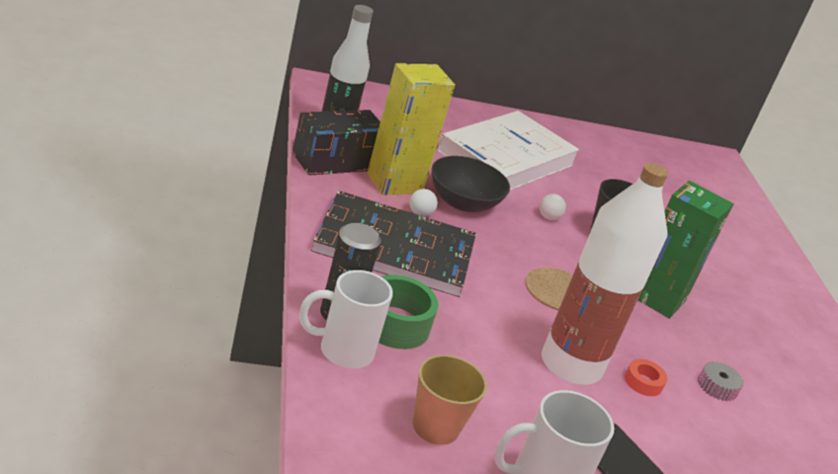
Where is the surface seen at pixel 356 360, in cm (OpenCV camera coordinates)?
(-7.8, 15.3, 129.8)

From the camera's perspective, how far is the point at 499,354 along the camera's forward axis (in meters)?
1.400

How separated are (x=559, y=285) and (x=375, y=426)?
0.446 meters

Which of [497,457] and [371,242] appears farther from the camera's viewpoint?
[371,242]

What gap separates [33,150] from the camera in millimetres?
2822

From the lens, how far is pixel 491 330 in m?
1.438

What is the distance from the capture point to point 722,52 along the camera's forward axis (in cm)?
200.5

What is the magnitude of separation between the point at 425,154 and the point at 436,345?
37.4 cm

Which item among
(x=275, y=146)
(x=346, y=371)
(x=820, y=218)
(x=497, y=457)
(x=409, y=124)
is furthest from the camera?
(x=820, y=218)

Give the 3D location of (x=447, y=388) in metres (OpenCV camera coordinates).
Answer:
(0.034, 0.182, 1.261)

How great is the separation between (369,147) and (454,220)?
18.0cm

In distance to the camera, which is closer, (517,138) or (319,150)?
(319,150)

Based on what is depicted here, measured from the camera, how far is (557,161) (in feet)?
6.062

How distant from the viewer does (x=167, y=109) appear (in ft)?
10.417

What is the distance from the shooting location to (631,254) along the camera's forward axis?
50.08 inches

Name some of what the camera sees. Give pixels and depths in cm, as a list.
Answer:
- mug (552, 446): 113.8 cm
- box (410, 128): 159.6 cm

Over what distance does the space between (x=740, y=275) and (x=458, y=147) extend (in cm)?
51.3

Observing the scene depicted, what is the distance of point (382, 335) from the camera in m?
1.348
